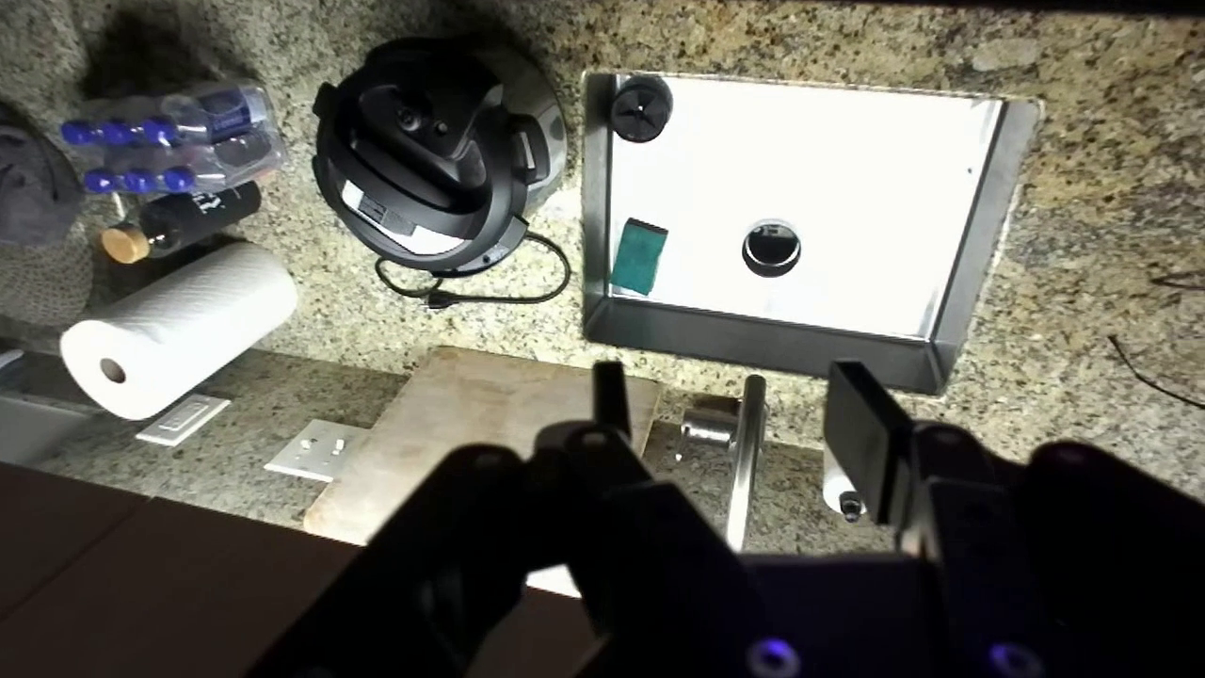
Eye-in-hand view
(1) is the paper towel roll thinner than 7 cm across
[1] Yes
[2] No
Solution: [2]
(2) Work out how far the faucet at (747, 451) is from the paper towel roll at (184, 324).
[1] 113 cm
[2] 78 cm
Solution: [2]
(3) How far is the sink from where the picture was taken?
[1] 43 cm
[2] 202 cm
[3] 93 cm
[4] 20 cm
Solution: [3]
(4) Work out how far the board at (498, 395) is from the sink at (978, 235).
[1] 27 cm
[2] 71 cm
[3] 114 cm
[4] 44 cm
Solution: [2]
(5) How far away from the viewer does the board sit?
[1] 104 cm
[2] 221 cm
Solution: [1]
